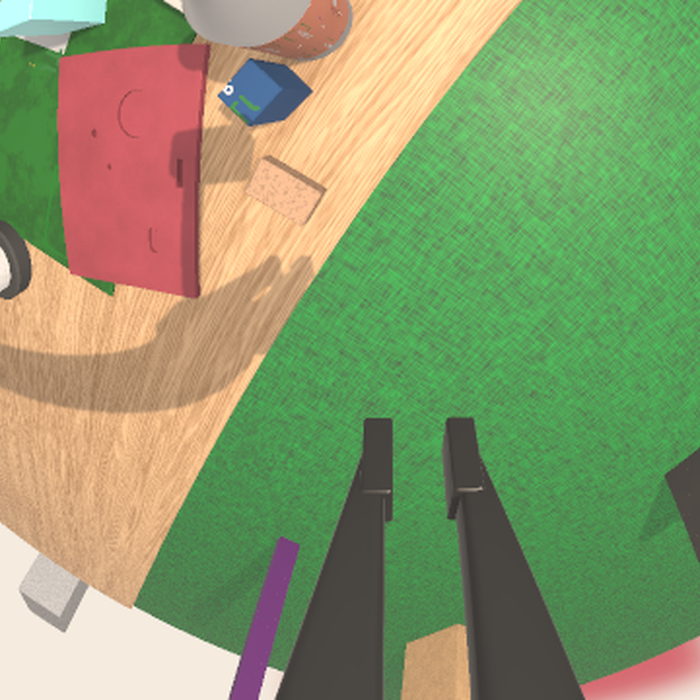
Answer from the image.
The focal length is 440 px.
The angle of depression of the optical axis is 56 deg.
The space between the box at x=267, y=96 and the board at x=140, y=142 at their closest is 0.042 metres.
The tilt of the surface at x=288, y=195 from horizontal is 0 deg.
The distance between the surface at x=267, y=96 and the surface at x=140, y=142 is 0.144 metres.
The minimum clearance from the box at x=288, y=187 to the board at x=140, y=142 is 0.045 metres.
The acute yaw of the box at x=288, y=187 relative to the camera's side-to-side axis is 30 deg.
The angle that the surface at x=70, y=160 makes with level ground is 0 deg.
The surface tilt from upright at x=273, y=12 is 27 deg.
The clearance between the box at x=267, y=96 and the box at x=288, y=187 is 0.028 metres.
